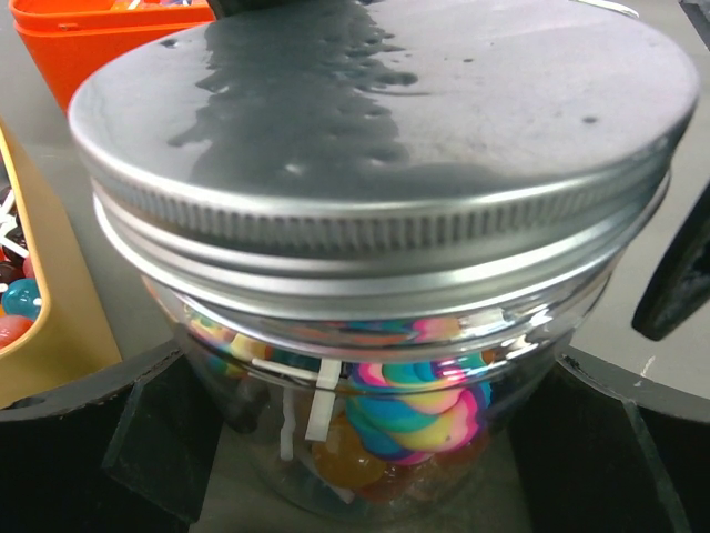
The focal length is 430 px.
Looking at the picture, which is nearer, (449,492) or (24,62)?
(449,492)

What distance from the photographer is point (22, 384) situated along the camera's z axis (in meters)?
0.099

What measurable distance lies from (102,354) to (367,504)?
0.083 m

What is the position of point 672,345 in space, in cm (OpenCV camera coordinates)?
(10.9, 2.7, 14.9)

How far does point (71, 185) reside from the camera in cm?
20.2

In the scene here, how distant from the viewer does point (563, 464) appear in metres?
0.094

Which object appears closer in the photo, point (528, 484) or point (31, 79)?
point (528, 484)

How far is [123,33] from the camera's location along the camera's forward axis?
19.4 centimetres

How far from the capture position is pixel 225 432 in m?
0.129

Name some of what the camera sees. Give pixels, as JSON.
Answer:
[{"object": "clear jar", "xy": [277, 366]}]

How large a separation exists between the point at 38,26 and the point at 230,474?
210mm

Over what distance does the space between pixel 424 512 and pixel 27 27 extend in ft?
0.829

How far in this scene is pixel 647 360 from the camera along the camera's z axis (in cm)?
14.6

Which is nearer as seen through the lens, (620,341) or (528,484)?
(528,484)

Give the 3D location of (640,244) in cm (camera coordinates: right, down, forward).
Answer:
(11.8, -0.9, 18.1)

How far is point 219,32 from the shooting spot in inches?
3.10

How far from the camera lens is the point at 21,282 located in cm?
14.2

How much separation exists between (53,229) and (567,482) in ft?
0.526
